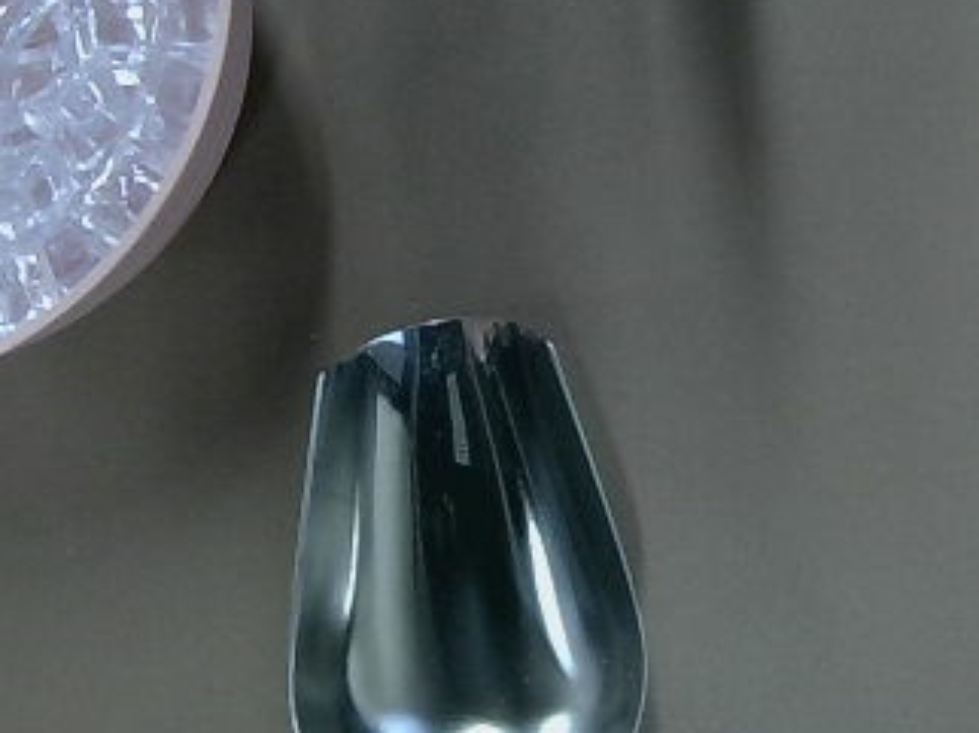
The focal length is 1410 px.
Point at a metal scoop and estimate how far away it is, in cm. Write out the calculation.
Position in the image: (466, 673)
Edges: (293, 649), (643, 649)
Size in pixels = 643 − 293 = 350 px
Actual size ≈ 9.6 cm
Distance = focal length × actual size / size in pixels = 1410 × 9.6 / 350 = 38.7 cm
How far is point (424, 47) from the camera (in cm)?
43.4
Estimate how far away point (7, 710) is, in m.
0.427
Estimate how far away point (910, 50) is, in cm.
41.9
